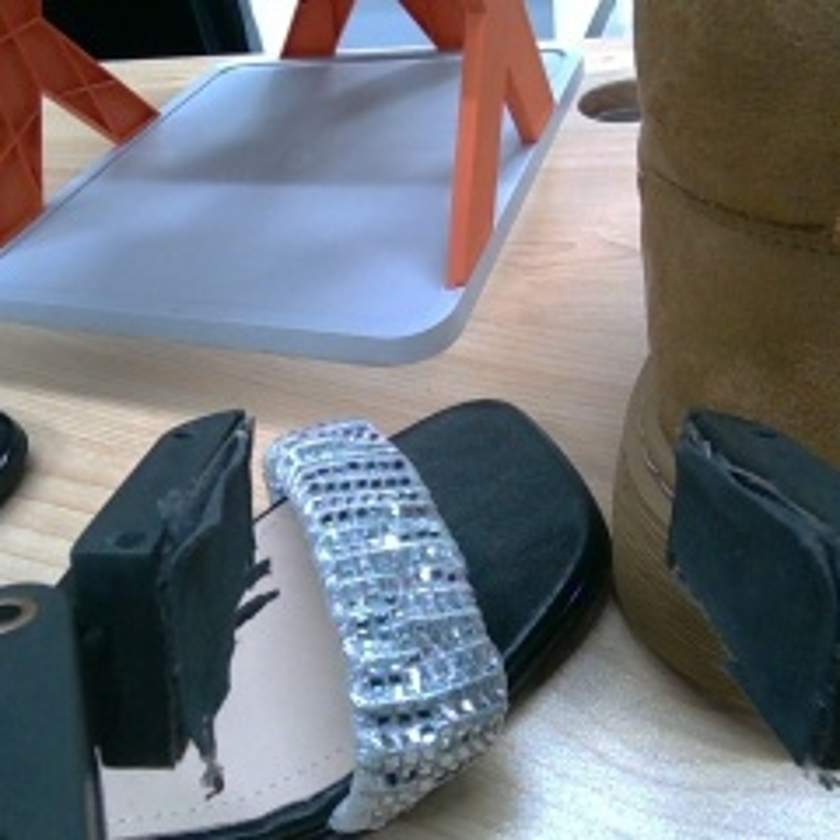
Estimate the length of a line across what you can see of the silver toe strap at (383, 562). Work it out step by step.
Actual span ≈ 8.6 cm
Endpoints: (358, 422), (425, 791)
Span in the image = √((425 - 358)² + (791 - 422)²) = 375 px
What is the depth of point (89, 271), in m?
0.34
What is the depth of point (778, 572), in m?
0.08
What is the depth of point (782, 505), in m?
0.08
